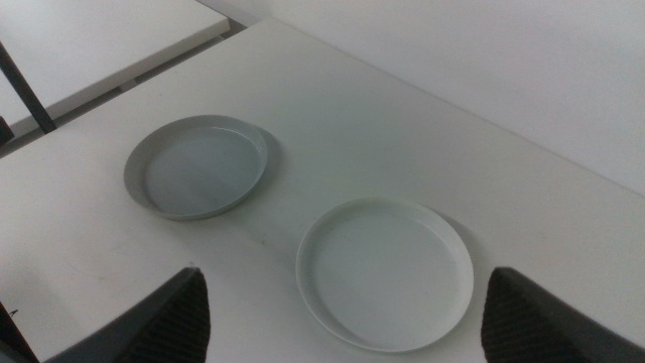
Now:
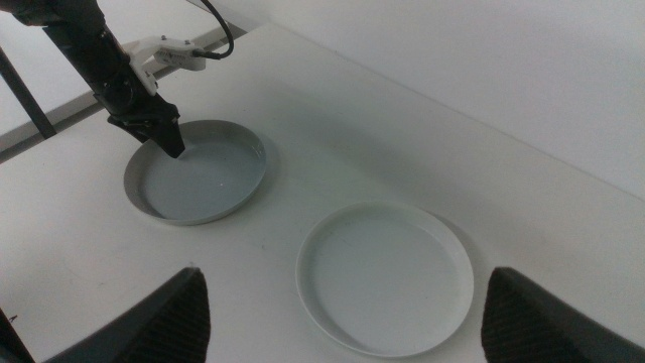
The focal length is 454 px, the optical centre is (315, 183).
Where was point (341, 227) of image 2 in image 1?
[341, 222]
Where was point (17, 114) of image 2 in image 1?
[18, 107]
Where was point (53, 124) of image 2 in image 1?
[54, 119]
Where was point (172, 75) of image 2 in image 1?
[173, 69]
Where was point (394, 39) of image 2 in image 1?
[395, 35]
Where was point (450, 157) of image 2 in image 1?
[451, 153]
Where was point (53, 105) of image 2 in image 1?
[54, 99]
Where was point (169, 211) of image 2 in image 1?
[170, 206]
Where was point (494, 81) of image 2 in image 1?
[495, 76]
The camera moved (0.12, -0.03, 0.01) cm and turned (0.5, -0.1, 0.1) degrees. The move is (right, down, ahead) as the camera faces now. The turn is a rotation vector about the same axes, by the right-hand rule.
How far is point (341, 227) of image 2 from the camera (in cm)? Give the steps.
Same point in image 1: (341, 222)
Lens distortion: small
Without the rotation = (341, 222) rotated by (-0.5, 0.1, -0.1) degrees = (342, 226)
Disparity in x = 342 − 341 = 1 px, too small to triangulate
Depth ≈ 54.0 cm
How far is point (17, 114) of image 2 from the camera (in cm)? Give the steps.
Same point in image 1: (18, 107)
Lens distortion: small
Without the rotation = (18, 107) rotated by (-0.5, 0.1, -0.1) degrees = (19, 112)
Disparity in x = 19 − 17 = 2 px, too small to triangulate
Depth ≈ 69.2 cm
